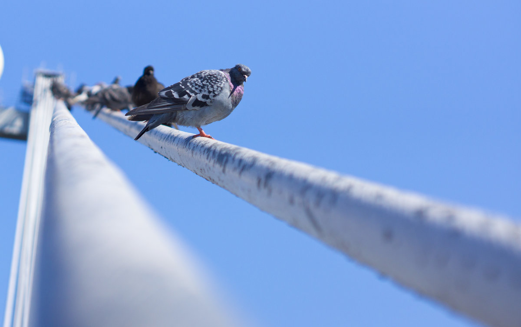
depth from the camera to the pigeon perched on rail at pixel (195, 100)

I'd estimate 1.084 m.

